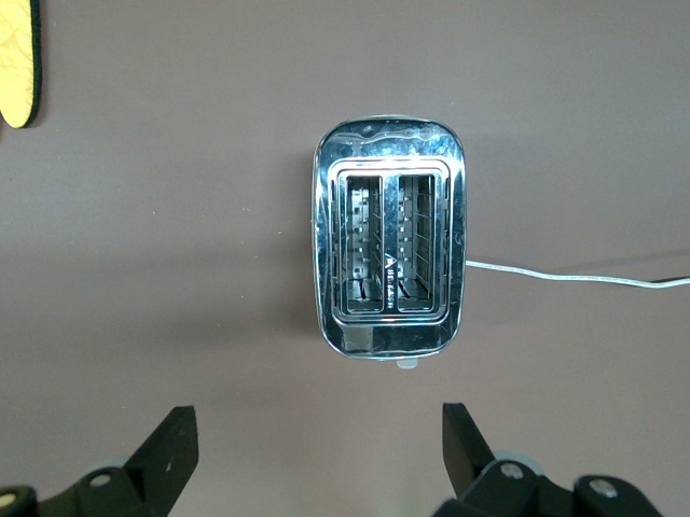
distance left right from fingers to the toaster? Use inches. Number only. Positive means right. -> 2.2
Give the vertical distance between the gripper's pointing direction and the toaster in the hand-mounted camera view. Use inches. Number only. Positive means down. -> -1.6
